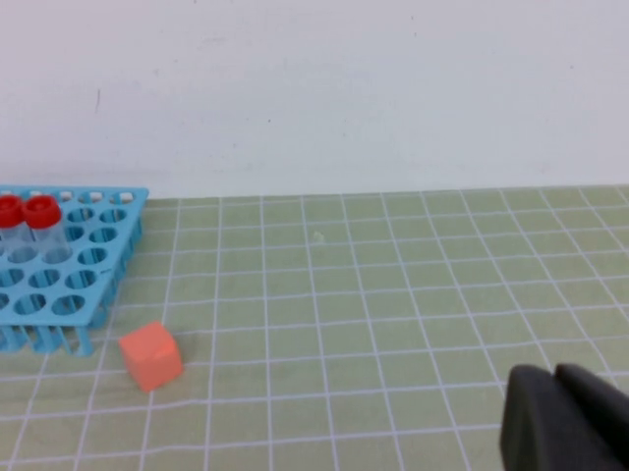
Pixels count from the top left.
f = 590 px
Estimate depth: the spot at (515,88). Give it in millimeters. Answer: 674 millimeters
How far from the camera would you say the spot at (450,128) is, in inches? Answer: 27.5 inches
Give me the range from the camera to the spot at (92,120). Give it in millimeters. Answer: 661 millimeters
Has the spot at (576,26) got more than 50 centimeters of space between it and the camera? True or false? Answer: True
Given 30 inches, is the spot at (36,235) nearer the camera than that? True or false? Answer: True
